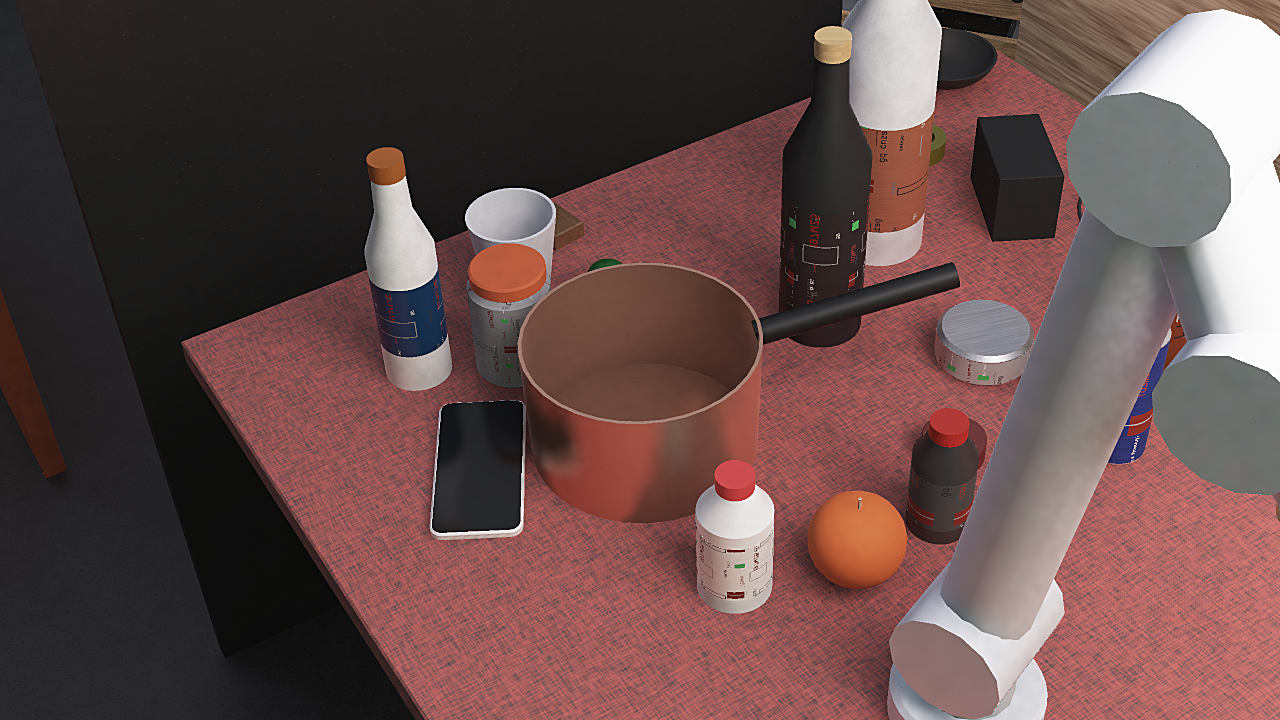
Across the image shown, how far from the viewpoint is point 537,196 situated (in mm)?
1563

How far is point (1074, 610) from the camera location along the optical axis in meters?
1.289

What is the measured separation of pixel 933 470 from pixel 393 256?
0.478 m

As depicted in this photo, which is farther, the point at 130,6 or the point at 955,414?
the point at 130,6

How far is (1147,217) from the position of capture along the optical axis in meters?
0.822

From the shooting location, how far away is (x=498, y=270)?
1442mm

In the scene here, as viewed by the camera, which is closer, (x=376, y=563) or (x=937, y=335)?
(x=376, y=563)

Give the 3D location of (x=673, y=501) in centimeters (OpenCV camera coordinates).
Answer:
(2.7, 11.4, 135.9)

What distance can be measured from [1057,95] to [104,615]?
1.409 metres

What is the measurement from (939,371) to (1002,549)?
464 mm

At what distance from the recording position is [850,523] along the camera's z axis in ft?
4.172

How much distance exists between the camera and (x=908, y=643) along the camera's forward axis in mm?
1139

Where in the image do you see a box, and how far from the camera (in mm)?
(1016, 177), 1584 mm

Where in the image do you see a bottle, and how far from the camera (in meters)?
[734, 541], 1.243 meters

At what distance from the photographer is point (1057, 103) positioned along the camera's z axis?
1809mm

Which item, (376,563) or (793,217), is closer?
(376,563)

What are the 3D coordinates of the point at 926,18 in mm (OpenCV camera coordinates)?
(249, -297, 1461)

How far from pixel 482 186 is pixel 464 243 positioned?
0.345 metres

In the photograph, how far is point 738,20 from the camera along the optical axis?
6.775 feet
